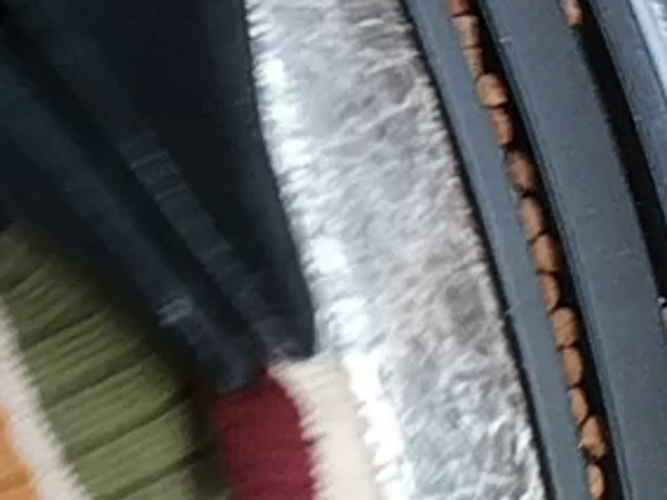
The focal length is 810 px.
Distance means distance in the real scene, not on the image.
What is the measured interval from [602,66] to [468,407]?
0.271 ft

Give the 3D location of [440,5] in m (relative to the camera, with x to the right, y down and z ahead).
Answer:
(0.024, -0.051, 0.165)

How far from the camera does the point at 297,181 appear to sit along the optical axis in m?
0.151

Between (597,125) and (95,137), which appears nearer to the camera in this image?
(95,137)

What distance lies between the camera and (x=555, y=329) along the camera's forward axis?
170mm

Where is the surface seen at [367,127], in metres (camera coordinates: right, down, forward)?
(0.007, -0.024, 0.157)

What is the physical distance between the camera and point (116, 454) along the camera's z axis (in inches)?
5.26

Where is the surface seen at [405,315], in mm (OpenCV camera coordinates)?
(14, 12, 155)

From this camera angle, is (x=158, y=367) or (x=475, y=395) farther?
(x=475, y=395)

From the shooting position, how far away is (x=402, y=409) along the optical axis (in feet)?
0.501

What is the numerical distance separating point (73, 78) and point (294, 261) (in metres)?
0.043

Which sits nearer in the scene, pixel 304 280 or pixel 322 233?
pixel 304 280

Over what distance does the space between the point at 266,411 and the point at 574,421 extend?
7.4 cm

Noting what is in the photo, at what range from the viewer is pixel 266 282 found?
0.111 meters

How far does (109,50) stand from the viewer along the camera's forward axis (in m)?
0.084

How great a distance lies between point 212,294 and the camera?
0.110 meters

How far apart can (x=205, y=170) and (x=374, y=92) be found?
69mm

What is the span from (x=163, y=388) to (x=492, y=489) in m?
0.070

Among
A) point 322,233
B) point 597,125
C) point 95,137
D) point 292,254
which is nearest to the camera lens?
point 95,137

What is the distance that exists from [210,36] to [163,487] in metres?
0.083

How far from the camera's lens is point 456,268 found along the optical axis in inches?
6.26

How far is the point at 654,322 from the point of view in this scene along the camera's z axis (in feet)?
0.561

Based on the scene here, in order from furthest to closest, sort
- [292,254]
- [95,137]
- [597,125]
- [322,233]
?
[597,125] → [322,233] → [292,254] → [95,137]
